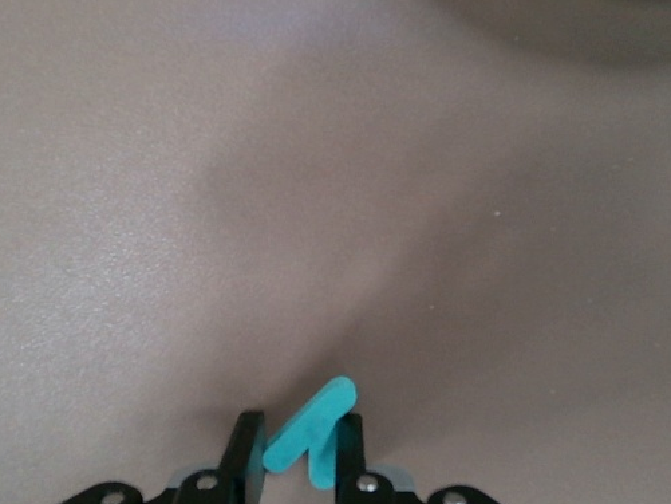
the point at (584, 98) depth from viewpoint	15.0 cm
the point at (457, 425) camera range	16.0 cm
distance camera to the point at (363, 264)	15.3 cm
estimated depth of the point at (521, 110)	15.0 cm
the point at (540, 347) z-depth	15.8 cm
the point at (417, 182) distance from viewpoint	15.1 cm
